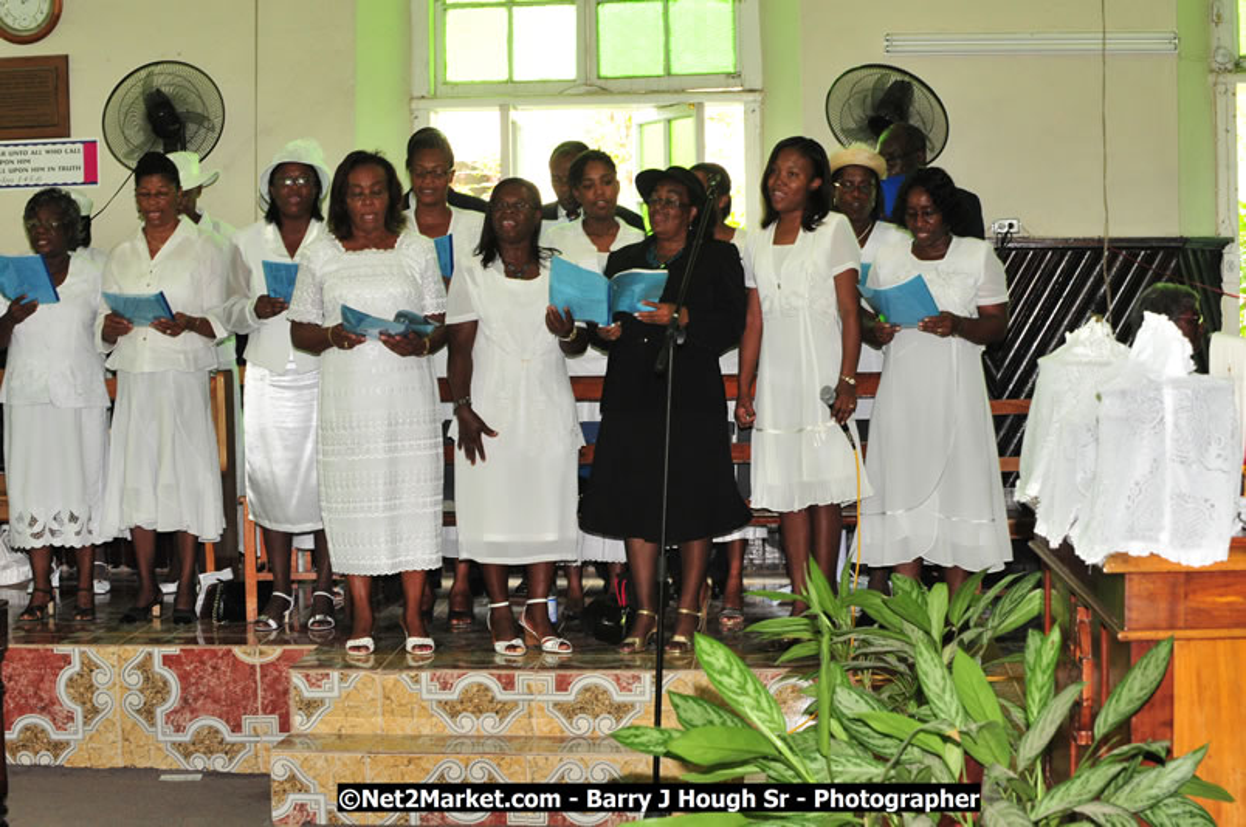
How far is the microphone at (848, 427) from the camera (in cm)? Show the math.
Opposite edges: (823, 386), (858, 446)
True size across the view ~ 22.8 cm
Size in the image = sqrt((858 - 823)**2 + (446 - 386)**2) = 69 px
Focal length ~ 1430 px
Distance from the camera = focal length * true size / size in the image = 1430 * 22.8 / 69 = 472.5 cm
